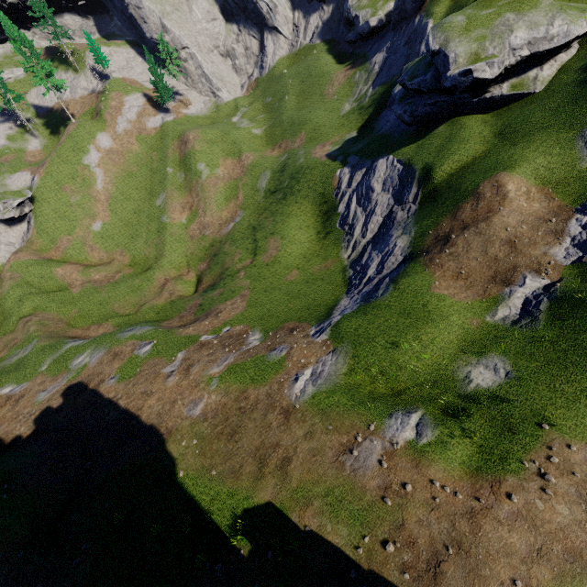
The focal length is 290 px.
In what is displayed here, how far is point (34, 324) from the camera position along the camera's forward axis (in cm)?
3541

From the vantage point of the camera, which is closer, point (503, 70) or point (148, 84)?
point (503, 70)

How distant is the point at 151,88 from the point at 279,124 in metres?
30.9

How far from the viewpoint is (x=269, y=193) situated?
4550 cm

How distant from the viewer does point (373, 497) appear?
13227mm

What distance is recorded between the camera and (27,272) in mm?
42594

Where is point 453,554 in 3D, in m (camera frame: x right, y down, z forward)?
(5.97, 9.73, 10.95)

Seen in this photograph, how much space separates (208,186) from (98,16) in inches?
2372

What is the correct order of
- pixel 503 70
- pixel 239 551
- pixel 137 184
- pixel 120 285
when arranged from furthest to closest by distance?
pixel 137 184 > pixel 120 285 > pixel 503 70 > pixel 239 551

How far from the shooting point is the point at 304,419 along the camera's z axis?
57.0 ft

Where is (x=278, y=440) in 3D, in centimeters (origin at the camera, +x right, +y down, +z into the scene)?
(-87, 851, 1697)

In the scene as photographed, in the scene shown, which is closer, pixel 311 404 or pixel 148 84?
pixel 311 404

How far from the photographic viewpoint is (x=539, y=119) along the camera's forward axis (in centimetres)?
2277

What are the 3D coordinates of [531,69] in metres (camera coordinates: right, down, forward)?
(20.30, -19.13, 25.03)

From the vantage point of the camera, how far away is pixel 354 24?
174 ft

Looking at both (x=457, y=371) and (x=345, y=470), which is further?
(x=457, y=371)

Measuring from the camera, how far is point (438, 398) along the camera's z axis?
16125mm

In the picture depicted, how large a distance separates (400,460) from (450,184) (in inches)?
886

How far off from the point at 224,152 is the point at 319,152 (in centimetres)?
1977

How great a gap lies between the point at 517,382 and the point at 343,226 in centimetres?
2436

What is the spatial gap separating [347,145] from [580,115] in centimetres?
2518

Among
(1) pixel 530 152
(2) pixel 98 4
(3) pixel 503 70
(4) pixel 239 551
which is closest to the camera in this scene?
(4) pixel 239 551

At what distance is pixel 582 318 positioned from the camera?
49.0ft
